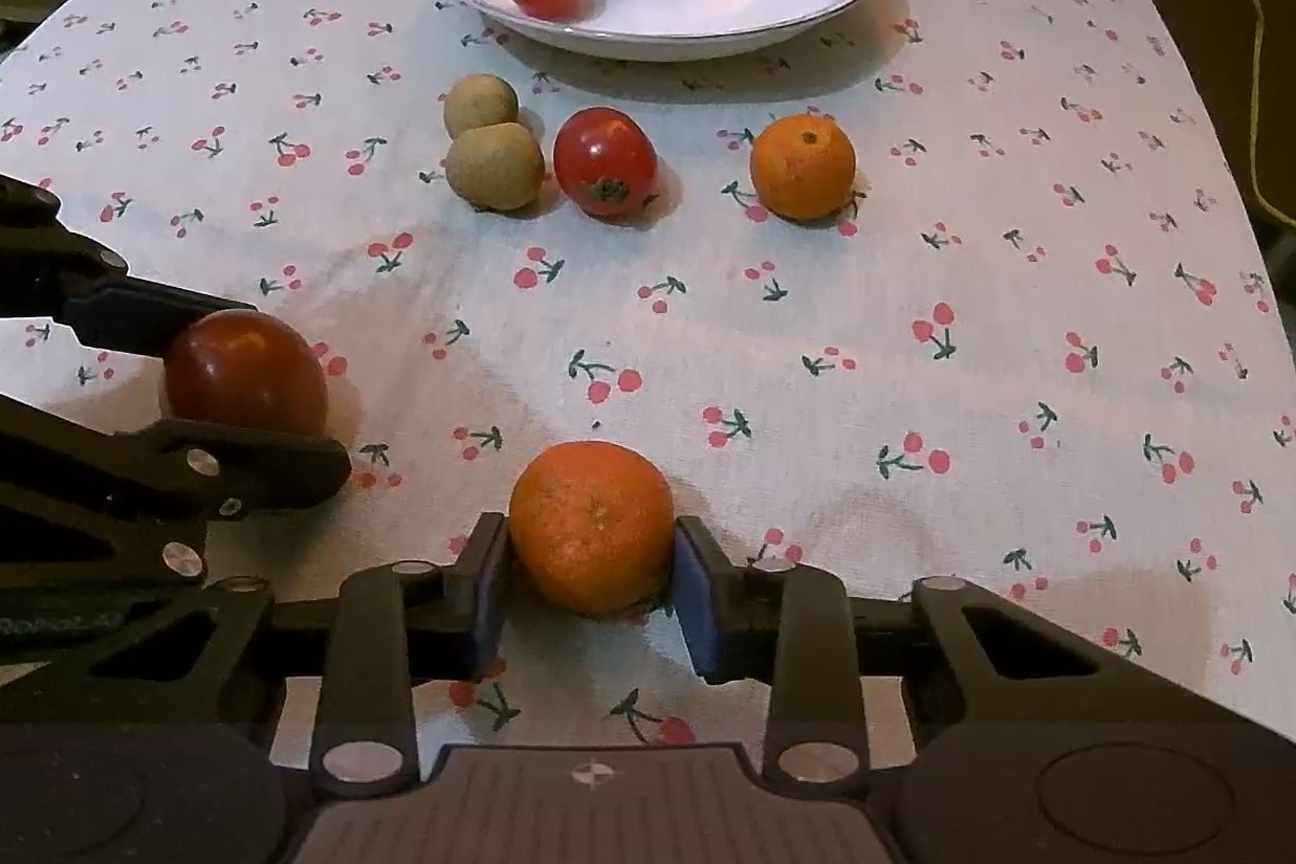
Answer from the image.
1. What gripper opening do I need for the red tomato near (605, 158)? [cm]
Approximately 3.3 centimetres
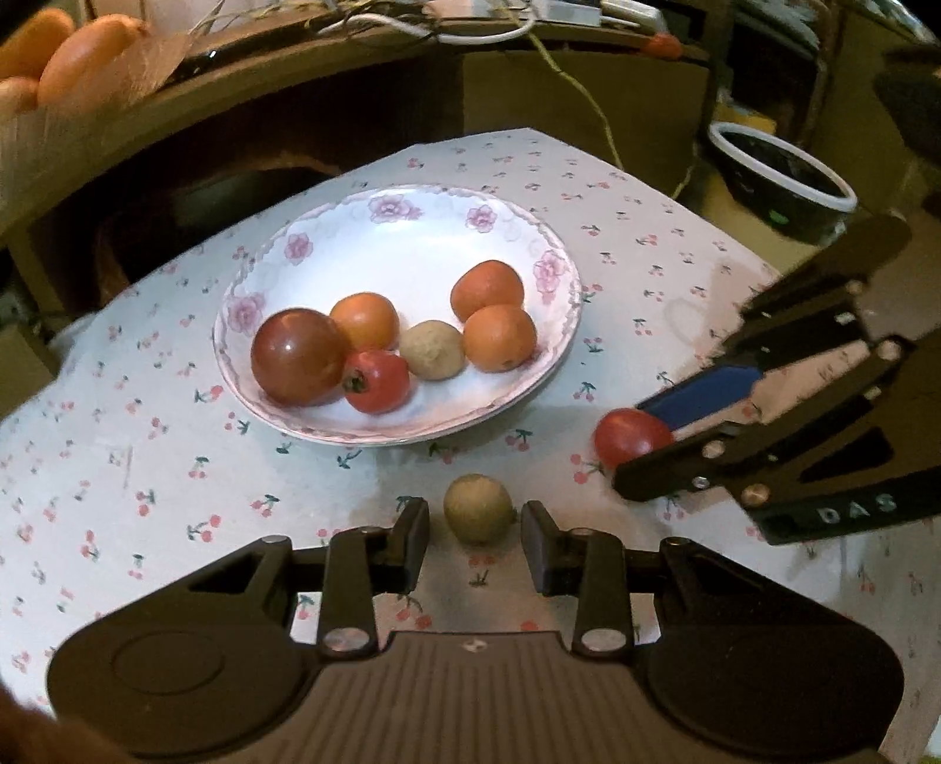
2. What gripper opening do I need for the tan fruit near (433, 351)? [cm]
Approximately 2.7 centimetres
